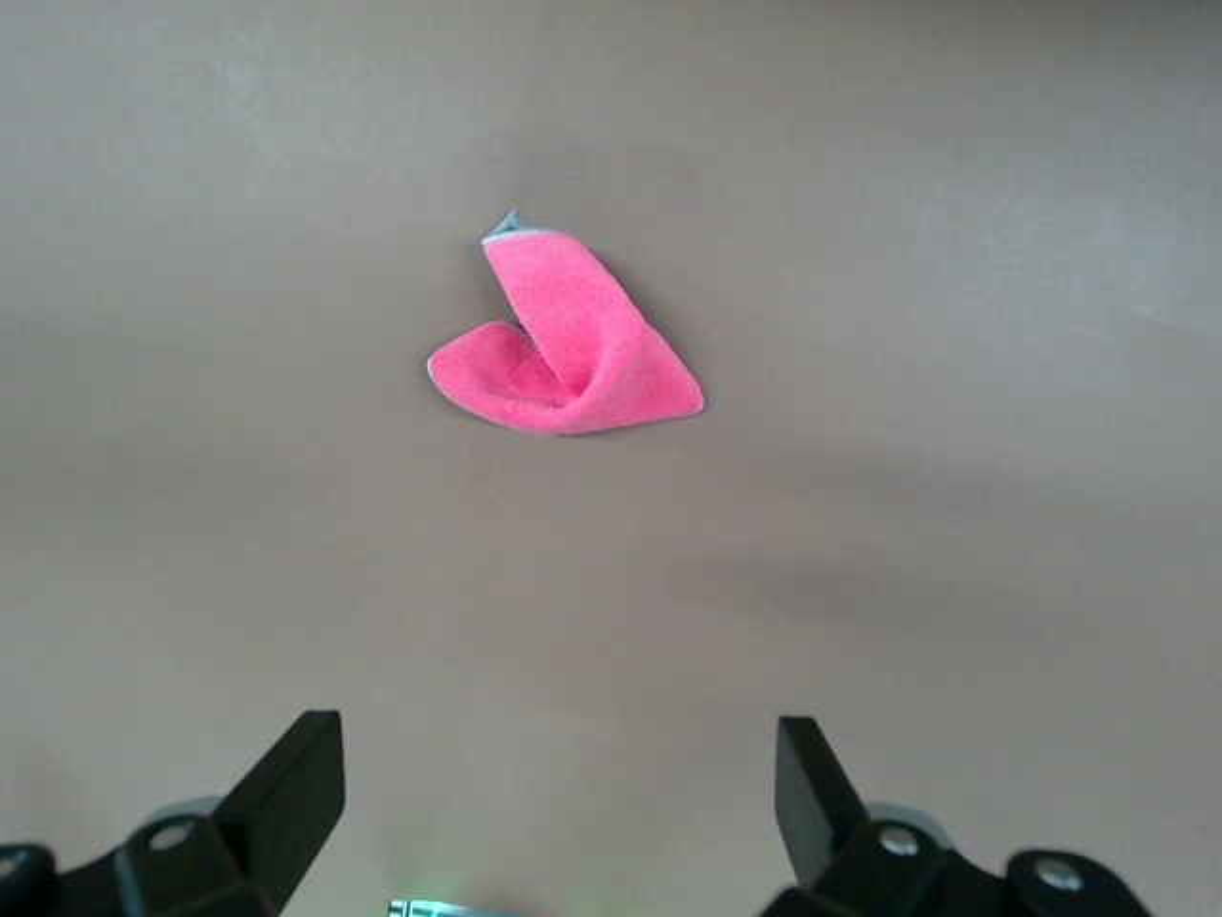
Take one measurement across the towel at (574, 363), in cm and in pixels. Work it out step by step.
Real span ~ 11.4 cm
Opposite edges: (542, 432), (613, 280)
Span in pixels = sqrt((613 - 542)**2 + (432 - 280)**2) = 168 px
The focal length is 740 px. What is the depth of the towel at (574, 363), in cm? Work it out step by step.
Distance from the camera = focal length * real span / span in pixels = 740 * 11.4 / 168 = 50.2 cm
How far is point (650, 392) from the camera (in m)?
0.527
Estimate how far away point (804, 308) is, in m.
0.541
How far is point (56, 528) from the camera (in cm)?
57.5
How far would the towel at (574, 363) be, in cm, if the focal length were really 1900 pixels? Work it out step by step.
Distance from the camera = focal length * real span / span in pixels = 1900 * 11.4 / 168 = 128.9 cm
